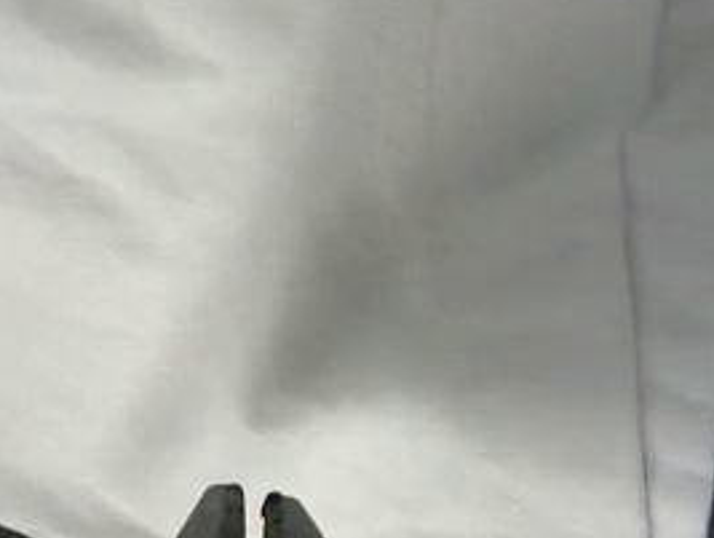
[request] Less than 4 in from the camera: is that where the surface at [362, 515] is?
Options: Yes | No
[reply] No
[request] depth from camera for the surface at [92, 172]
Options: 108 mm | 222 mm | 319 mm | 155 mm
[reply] 155 mm
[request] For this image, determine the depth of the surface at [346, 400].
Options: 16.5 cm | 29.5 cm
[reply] 16.5 cm
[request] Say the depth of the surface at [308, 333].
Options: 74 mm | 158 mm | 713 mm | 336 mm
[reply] 158 mm
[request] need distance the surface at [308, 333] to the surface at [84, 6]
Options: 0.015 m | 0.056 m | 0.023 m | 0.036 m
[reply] 0.056 m
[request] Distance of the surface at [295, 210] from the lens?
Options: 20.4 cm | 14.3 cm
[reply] 14.3 cm
